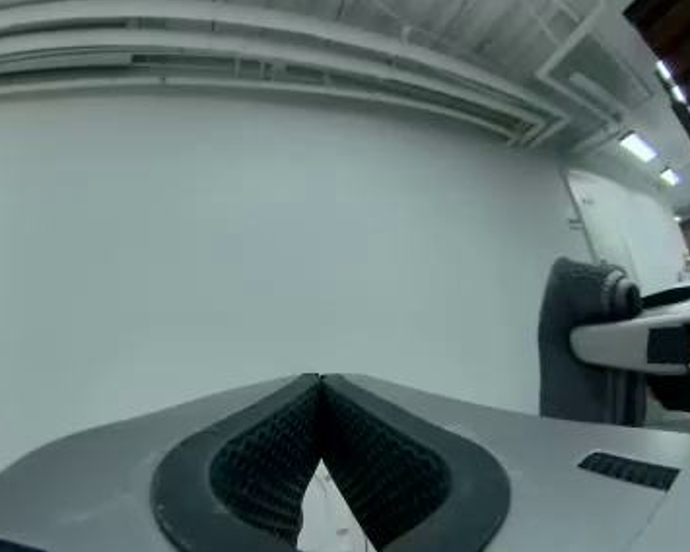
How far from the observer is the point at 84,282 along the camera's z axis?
90.2cm

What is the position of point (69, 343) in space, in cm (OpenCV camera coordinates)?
(-101.7, 29.5, 83.3)

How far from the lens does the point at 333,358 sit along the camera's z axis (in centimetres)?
123.9

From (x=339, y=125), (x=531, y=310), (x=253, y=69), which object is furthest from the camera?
(x=531, y=310)

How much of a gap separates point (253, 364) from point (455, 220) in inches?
55.10

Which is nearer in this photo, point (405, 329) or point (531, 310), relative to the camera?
point (405, 329)

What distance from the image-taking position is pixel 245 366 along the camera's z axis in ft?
3.588

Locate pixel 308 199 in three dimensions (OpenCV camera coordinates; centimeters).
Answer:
(-17.8, -37.4, 138.7)

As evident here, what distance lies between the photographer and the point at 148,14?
77.5cm

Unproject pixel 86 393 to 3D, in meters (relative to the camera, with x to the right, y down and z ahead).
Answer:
(-0.922, 0.472, 0.825)

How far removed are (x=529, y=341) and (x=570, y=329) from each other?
192.0cm

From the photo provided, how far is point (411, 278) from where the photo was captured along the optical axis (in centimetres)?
150.4

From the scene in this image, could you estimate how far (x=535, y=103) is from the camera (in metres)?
1.824

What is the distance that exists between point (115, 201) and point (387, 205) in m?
1.346

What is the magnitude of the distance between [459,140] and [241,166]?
1.628 m

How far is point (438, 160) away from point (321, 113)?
33.08 inches

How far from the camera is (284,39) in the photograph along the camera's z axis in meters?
1.165

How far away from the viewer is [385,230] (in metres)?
1.523

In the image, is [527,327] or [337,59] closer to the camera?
[337,59]

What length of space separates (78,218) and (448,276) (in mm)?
1827

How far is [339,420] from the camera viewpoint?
10.0 centimetres

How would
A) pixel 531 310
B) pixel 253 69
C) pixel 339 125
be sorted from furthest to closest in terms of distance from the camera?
1. pixel 531 310
2. pixel 339 125
3. pixel 253 69
